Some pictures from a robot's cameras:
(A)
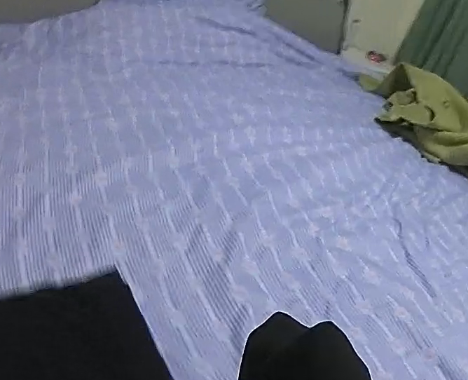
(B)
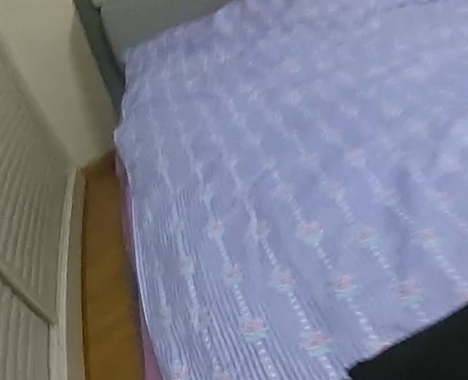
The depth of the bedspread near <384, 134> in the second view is 0.60 m.
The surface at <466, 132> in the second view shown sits 0.54 m from the camera.
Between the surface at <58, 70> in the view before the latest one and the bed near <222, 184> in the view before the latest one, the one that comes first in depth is the bed near <222, 184> in the view before the latest one.
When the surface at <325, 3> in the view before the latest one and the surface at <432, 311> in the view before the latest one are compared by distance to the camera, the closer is the surface at <432, 311> in the view before the latest one.
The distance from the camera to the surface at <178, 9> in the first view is 1.48 m.
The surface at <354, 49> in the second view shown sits 0.87 m from the camera.
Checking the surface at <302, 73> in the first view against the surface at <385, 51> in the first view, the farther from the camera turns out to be the surface at <385, 51> in the first view.
